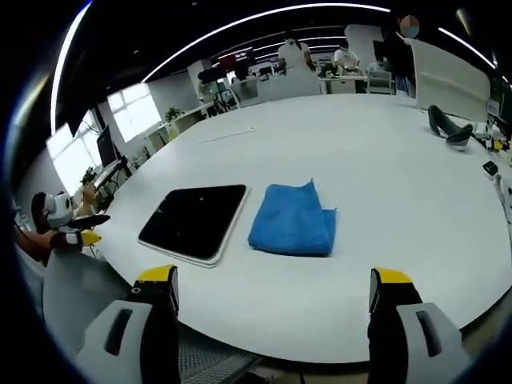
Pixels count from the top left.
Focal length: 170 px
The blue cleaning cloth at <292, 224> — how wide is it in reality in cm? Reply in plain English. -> Side to side, the width of the blue cleaning cloth at <292, 224> is about 11 cm.
